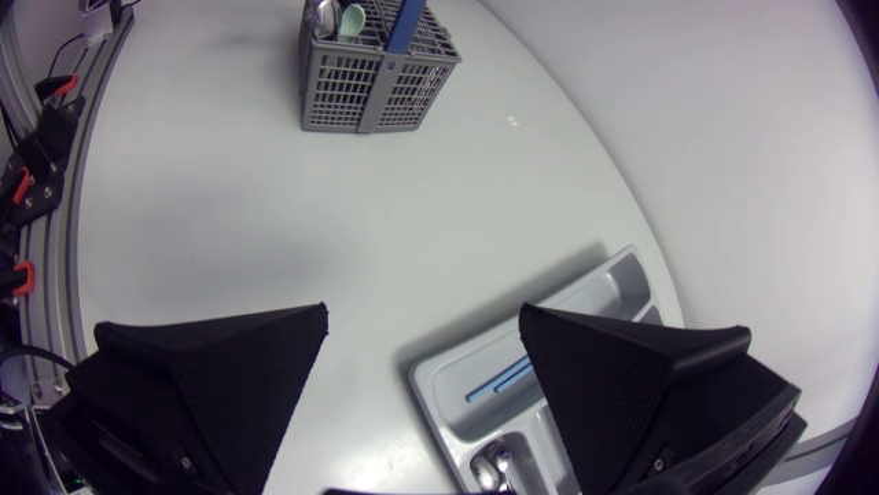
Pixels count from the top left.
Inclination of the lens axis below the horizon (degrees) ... 56
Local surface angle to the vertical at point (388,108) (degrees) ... 3
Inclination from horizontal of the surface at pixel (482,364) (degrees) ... 1
